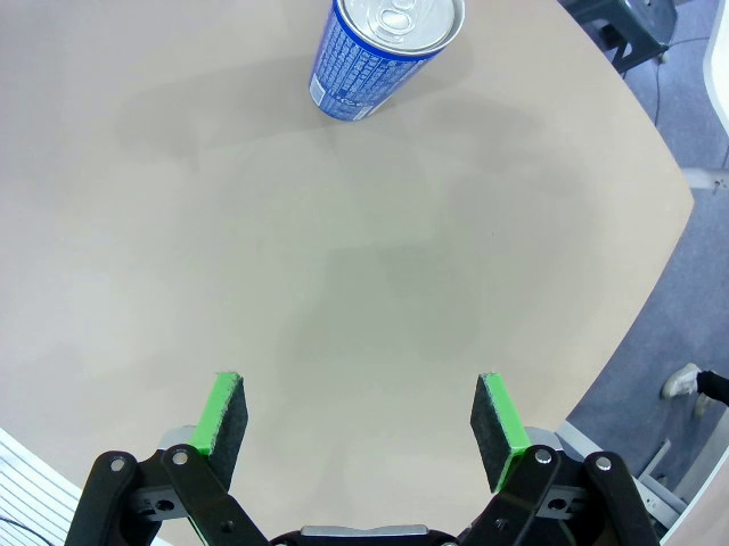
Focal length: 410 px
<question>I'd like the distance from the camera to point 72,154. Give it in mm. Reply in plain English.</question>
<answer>The distance between the lens and point 72,154 is 226 millimeters.</answer>
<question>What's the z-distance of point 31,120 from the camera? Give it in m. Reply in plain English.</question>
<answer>Point 31,120 lies at roughly 0.212 meters from the camera.</answer>
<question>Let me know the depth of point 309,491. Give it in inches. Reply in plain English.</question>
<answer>Seen from the camera, point 309,491 lies at a depth of 12.1 inches.</answer>
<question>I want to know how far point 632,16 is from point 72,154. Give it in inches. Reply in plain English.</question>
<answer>The distance separating point 632,16 and point 72,154 is roughly 48.8 inches.</answer>
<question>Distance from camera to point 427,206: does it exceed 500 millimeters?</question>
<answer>nope</answer>
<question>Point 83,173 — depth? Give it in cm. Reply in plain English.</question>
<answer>From where the picture was taken, point 83,173 is about 23.0 centimeters away.</answer>
